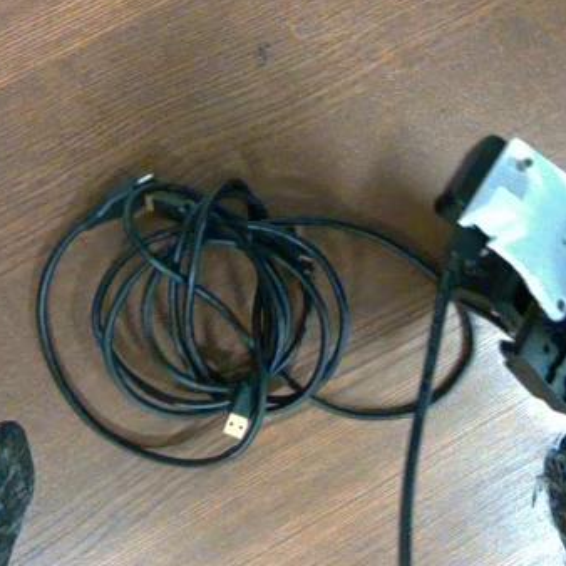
Prompt: If the coil at 191,325 were removed, would the number of items to the left of the gripper, from the camera's view, go down?
Options: no | yes
Response: yes

Prompt: Treated as a south-up map, would the small plug at 240,419 lie to the north of the coil at 191,325?
Options: no | yes
Response: yes

